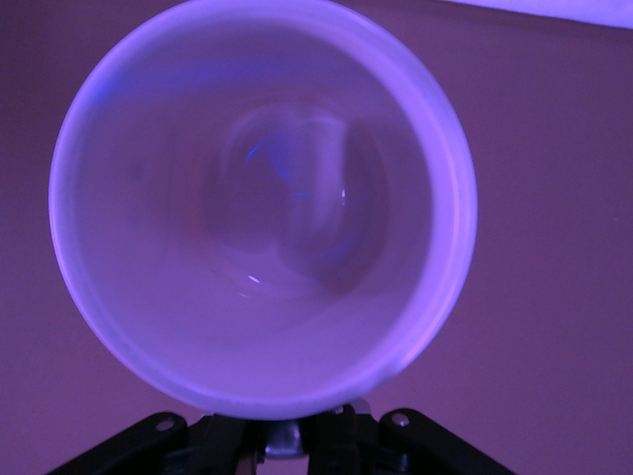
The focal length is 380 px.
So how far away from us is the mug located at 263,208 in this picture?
17.2 cm
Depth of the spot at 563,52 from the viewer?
21.8 cm
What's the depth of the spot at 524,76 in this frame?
21.8 cm
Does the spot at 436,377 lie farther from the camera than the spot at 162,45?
yes
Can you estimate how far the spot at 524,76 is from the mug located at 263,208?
17.0 cm
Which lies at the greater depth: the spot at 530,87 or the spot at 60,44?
the spot at 530,87
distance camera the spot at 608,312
24.6 cm
